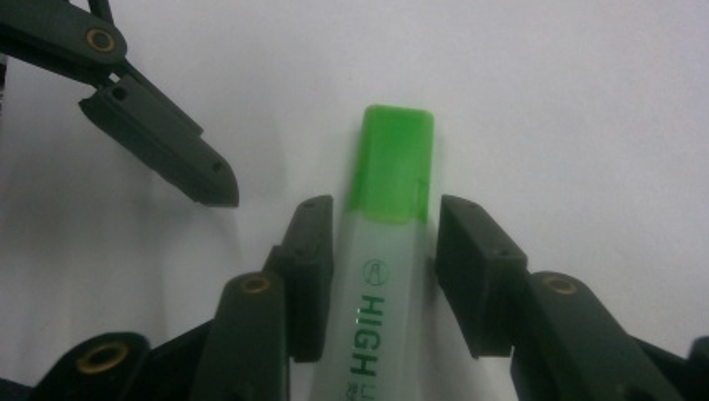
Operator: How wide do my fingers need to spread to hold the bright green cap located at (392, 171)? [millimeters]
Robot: 19 mm
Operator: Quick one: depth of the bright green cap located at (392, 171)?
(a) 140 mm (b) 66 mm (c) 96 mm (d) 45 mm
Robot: c
